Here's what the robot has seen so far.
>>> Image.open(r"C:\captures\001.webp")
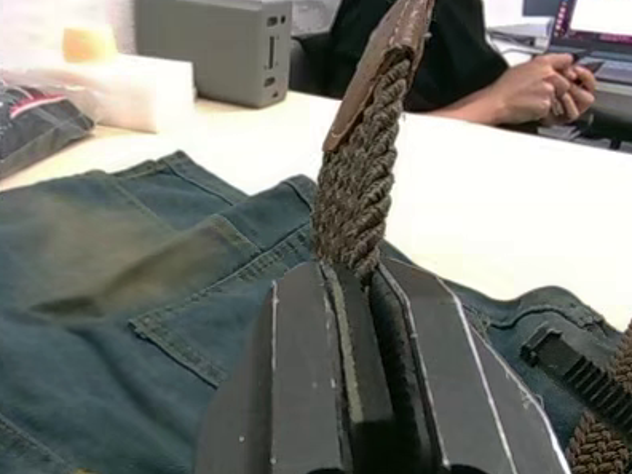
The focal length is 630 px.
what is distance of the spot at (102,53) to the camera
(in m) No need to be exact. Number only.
0.68

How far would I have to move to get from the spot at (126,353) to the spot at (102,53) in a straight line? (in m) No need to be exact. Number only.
0.48

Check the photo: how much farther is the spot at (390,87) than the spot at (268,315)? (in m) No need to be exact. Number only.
0.04

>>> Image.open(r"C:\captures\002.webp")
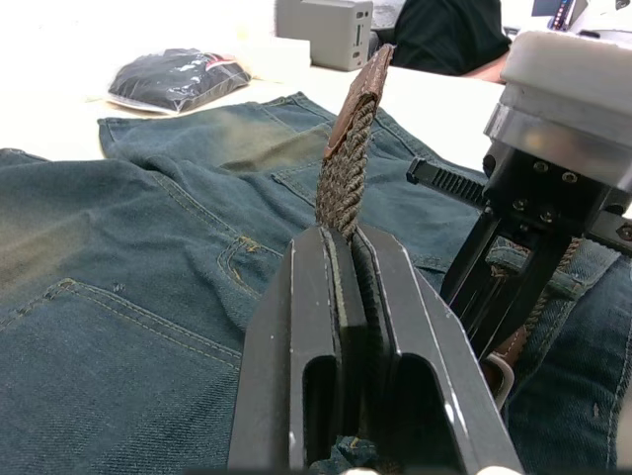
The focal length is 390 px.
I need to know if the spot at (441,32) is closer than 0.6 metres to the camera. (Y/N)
N.

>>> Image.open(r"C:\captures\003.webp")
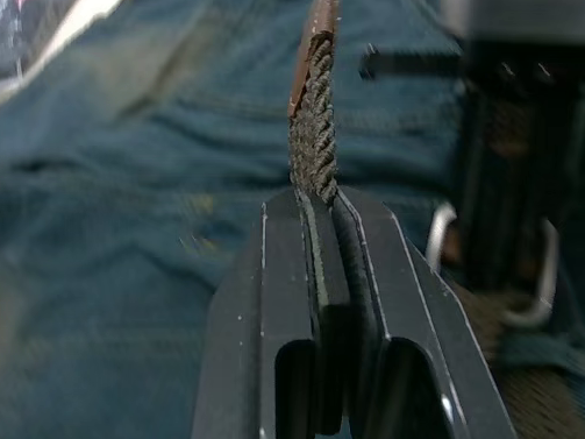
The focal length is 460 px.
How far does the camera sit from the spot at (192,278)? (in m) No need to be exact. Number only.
0.23

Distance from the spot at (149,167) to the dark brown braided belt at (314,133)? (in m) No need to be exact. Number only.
0.20

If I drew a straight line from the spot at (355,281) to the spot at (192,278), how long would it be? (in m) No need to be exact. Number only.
0.17

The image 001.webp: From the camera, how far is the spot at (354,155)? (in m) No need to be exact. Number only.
0.11

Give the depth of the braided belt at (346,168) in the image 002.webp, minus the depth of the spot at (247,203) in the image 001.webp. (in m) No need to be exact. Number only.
-0.31

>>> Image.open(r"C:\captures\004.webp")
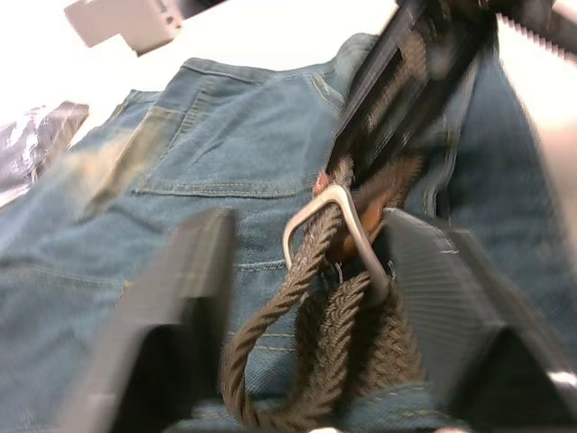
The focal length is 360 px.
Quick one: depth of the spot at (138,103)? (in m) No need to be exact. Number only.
0.47

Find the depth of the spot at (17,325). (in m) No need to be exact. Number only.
0.22

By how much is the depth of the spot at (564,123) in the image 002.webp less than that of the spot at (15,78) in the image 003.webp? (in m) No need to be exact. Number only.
0.34

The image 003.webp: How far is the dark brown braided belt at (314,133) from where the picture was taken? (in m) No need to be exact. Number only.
0.10

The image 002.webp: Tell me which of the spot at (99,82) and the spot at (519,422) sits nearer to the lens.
spot at (519,422)

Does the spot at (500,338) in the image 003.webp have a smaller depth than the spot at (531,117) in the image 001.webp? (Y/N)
Y.

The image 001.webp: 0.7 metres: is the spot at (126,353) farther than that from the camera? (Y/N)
N.

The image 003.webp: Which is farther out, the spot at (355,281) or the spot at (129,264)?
spot at (129,264)

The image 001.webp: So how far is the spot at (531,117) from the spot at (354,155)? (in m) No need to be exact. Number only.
0.80

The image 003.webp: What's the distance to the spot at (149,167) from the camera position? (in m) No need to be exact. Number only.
0.28

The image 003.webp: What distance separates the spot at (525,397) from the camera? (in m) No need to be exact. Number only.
0.14

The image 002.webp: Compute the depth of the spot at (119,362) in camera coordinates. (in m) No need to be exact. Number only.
0.19

